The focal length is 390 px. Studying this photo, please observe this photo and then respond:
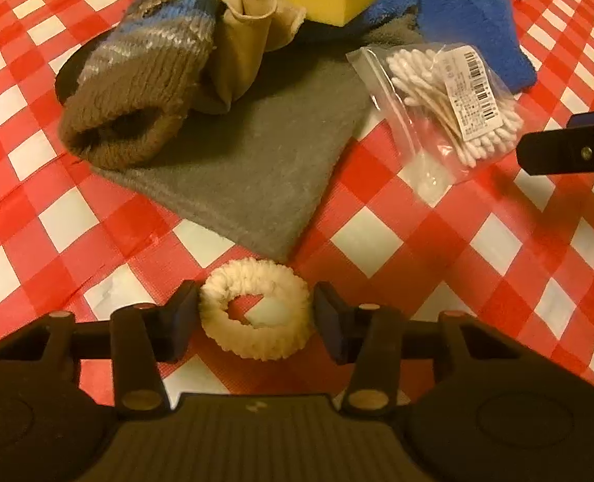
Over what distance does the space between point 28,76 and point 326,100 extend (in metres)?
0.201

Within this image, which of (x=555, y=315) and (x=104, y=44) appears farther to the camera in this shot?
(x=555, y=315)

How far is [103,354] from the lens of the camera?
0.088 meters

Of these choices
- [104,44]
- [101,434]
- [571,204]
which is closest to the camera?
[101,434]

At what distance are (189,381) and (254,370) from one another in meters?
0.028

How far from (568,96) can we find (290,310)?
27.5 cm

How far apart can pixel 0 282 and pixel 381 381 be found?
0.612 ft

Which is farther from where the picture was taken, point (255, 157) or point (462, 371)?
point (255, 157)

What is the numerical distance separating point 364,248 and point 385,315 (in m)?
0.086

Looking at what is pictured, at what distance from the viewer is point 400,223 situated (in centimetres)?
19.2

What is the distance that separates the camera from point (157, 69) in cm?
12.2

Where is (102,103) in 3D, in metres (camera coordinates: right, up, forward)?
(-0.074, 0.052, 0.128)

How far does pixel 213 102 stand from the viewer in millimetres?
182

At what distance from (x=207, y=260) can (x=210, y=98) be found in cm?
8.0

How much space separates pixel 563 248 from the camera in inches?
7.70

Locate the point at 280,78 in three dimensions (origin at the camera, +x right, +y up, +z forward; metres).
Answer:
(-0.008, 0.090, 0.202)

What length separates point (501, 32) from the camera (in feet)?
0.722

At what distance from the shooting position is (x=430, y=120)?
19.7 centimetres

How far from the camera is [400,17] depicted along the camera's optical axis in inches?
8.25

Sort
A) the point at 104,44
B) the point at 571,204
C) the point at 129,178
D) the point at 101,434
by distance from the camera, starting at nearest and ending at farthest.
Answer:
the point at 101,434
the point at 104,44
the point at 129,178
the point at 571,204

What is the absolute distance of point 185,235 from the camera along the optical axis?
0.177 m

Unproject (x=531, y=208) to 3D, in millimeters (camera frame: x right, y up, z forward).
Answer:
(142, 15, 202)

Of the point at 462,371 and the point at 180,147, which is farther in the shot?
the point at 180,147
